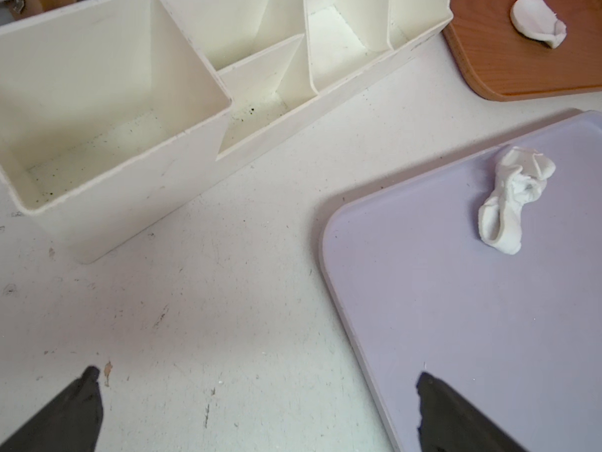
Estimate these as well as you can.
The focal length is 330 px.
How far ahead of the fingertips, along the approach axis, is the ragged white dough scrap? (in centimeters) about 18.0 cm
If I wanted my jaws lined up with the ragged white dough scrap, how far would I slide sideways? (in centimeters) 20.6 cm to the right
